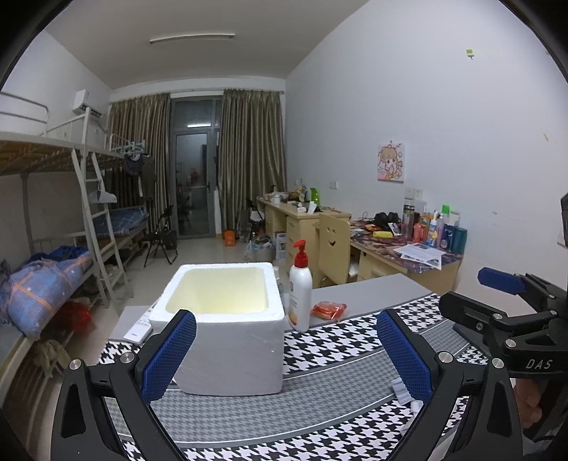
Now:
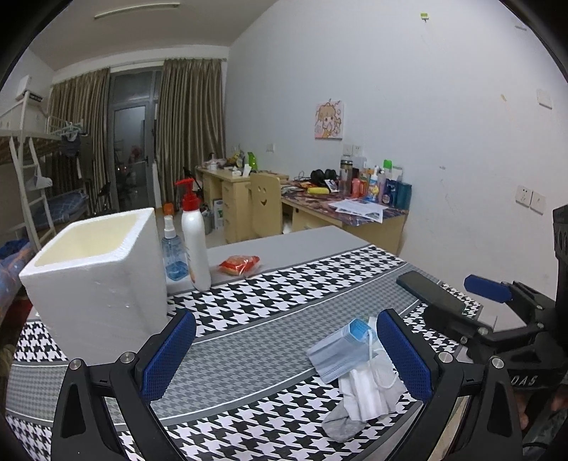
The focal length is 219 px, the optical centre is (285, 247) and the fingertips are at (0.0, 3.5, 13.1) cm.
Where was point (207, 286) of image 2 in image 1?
[306, 328]
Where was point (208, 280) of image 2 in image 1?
[307, 324]
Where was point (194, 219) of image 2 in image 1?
[304, 274]
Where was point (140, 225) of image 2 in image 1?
[272, 283]
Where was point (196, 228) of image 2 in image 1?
[307, 282]
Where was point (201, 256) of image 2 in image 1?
[307, 305]
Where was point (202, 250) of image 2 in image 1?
[309, 300]
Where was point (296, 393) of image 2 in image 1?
[381, 412]
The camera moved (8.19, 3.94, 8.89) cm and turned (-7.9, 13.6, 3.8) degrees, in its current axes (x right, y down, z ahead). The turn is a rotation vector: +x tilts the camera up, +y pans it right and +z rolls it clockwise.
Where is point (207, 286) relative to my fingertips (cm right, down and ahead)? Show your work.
Same point in image 1: (306, 328)
Lens distortion: too large to triangulate
Depth: about 35.9 cm
Right of the camera: about -13.4 cm
Down from the camera: about 6.9 cm
Offset = (right, down, depth) - fingertips = (-13.4, 6.9, 35.9) - (0.0, 3.5, 13.1) = (-13.4, 3.4, 22.8) cm
Between the fingers? no
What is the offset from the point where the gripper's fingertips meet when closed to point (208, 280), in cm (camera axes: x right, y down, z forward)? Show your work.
Same point in image 1: (307, 324)
Lens distortion: too large to triangulate
Depth: about 35.8 cm
Right of the camera: about -13.2 cm
Down from the camera: about 5.8 cm
Offset = (right, down, depth) - fingertips = (-13.2, 5.8, 35.8) - (0.0, 3.5, 13.1) = (-13.2, 2.3, 22.7) cm
Between the fingers? no
